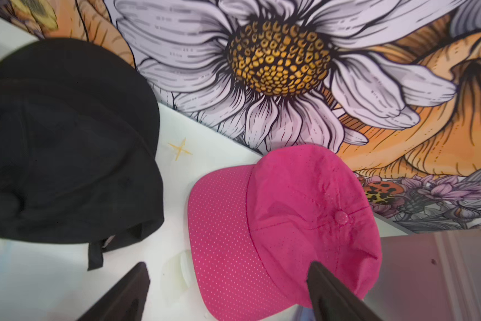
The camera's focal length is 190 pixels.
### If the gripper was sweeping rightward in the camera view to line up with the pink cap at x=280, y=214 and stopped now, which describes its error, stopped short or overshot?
stopped short

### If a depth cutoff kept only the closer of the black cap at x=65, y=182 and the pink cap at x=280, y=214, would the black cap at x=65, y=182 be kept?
yes

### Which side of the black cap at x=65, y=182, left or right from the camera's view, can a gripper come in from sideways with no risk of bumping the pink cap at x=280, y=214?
left

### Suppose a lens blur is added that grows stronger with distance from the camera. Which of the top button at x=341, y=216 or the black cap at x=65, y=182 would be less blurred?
the black cap

